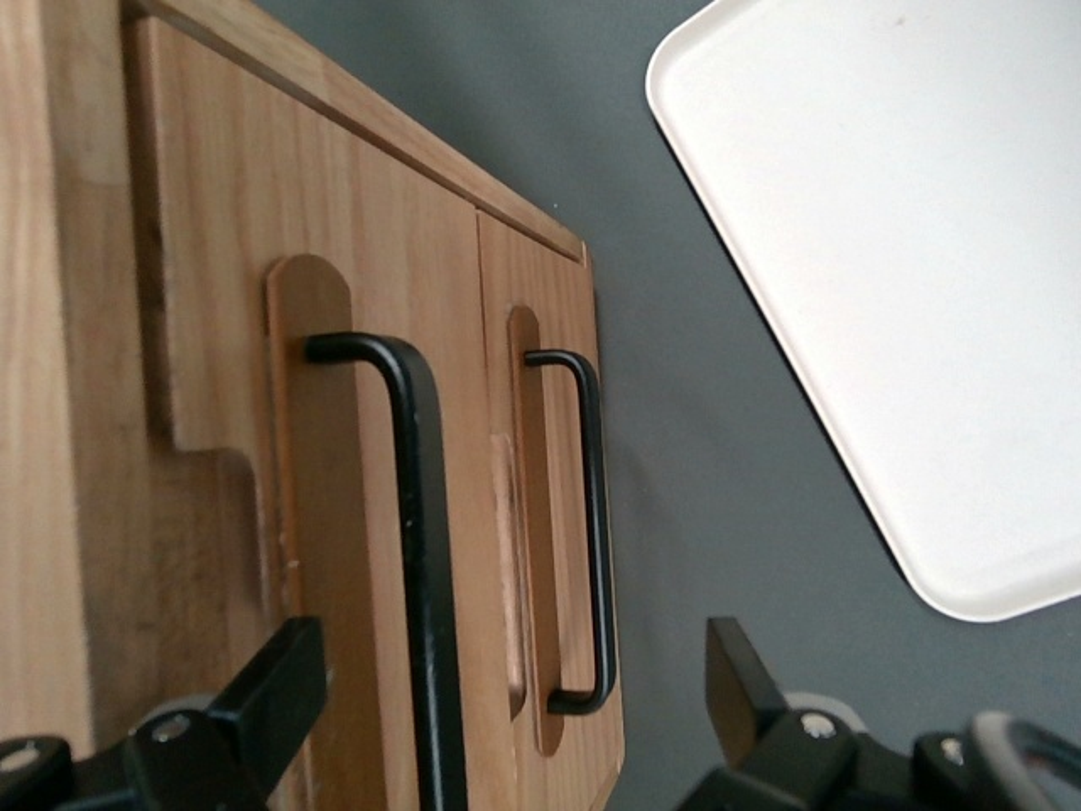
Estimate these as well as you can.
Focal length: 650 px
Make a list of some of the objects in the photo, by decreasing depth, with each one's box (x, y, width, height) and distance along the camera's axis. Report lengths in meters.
white tray: [647, 0, 434, 622]; 0.359 m
wooden cabinet: [0, 0, 622, 811]; 0.136 m

